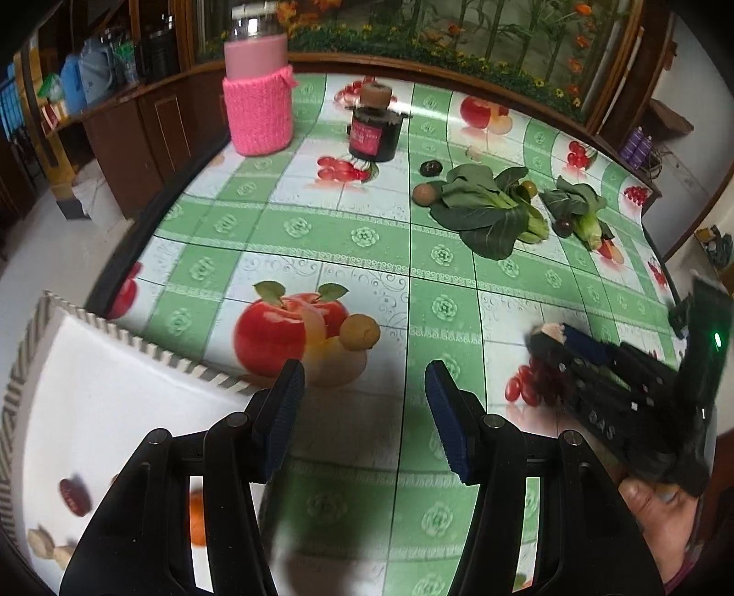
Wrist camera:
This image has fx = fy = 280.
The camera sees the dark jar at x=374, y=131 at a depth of 26 centimeters.
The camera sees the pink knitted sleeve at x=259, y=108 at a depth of 23 centimeters.
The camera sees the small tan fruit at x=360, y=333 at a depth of 19 centimeters.
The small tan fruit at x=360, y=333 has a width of 3 centimeters.
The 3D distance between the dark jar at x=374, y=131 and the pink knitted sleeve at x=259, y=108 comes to 13 centimeters.
